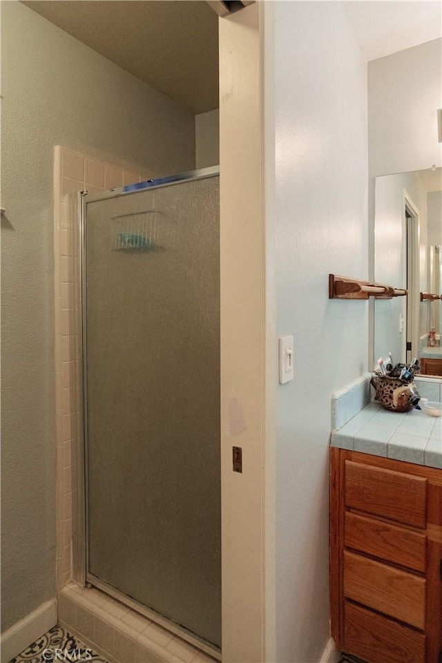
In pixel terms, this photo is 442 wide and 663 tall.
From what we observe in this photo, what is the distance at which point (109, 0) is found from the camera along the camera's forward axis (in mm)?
1515

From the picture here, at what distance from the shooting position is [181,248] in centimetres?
132

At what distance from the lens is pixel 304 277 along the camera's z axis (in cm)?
121

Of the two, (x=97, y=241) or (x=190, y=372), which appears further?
(x=97, y=241)

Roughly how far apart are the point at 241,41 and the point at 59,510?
1780mm

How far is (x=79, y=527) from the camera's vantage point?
1690 millimetres

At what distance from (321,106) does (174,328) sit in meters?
0.92

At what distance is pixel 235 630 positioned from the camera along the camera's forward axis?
1.04 metres

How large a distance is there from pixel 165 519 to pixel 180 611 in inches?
12.5

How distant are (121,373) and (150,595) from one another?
838 mm

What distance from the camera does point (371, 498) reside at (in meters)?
1.36

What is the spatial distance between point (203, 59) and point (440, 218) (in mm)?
1349

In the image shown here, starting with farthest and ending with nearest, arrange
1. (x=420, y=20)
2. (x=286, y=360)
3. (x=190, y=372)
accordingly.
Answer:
(x=420, y=20)
(x=190, y=372)
(x=286, y=360)

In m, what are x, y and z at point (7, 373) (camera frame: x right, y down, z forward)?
(-0.80, 0.16, 1.48)

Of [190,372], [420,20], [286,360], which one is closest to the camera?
[286,360]

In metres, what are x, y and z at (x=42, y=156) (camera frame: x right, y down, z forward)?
(-0.72, -0.71, 1.58)

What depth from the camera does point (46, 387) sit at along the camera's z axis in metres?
1.63

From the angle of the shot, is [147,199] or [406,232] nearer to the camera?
[147,199]

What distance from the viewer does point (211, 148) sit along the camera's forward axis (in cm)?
246

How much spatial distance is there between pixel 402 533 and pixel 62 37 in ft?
7.59

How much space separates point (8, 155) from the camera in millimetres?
1469

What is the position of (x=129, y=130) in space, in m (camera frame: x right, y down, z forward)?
(-0.47, -1.03, 2.00)
